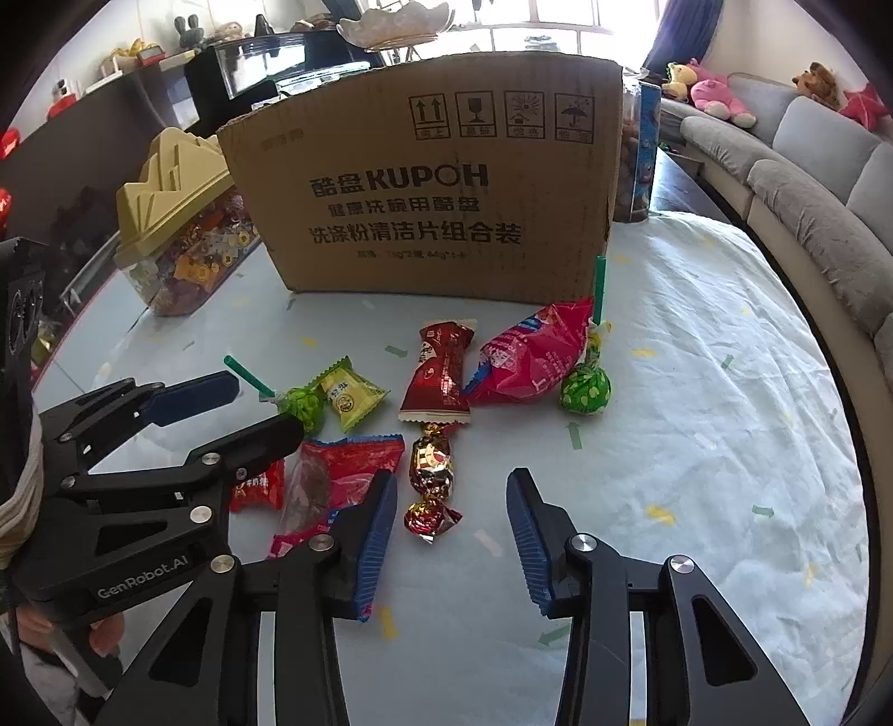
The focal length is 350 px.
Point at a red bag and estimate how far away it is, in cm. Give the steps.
Position in the image: (528, 359)
Edges: (515, 325), (552, 387)
Size in the image = √((552 - 515)² + (387 - 325)²) = 72 px
True size ≈ 3.1 cm
Depth = focal length × true size / size in the image = 350 × 3.1 / 72 = 15.1 cm
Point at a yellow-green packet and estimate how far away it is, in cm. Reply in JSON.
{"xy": [349, 391], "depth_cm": 16.9}
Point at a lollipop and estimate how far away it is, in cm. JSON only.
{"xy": [587, 384], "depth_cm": 14.5}
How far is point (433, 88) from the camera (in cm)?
10.8
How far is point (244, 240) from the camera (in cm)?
31.1
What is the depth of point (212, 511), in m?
0.075
